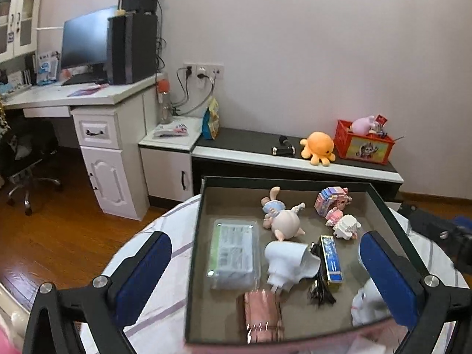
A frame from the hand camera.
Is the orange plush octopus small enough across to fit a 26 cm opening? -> Yes
